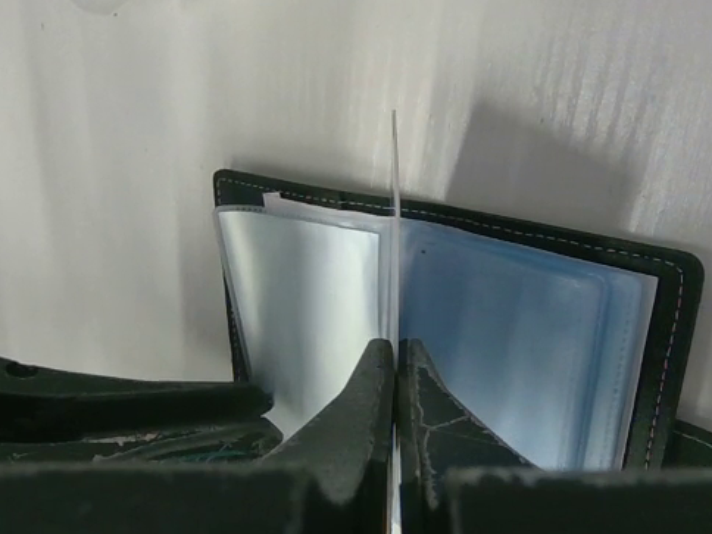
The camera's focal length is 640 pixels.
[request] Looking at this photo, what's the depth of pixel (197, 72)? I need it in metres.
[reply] 0.230 m
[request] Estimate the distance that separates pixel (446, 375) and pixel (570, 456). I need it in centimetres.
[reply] 4.0 cm
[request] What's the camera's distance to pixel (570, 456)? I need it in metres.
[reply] 0.158 m
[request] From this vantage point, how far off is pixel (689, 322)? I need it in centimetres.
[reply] 13.6 cm
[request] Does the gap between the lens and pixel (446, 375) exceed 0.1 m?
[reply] yes
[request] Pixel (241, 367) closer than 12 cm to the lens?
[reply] no
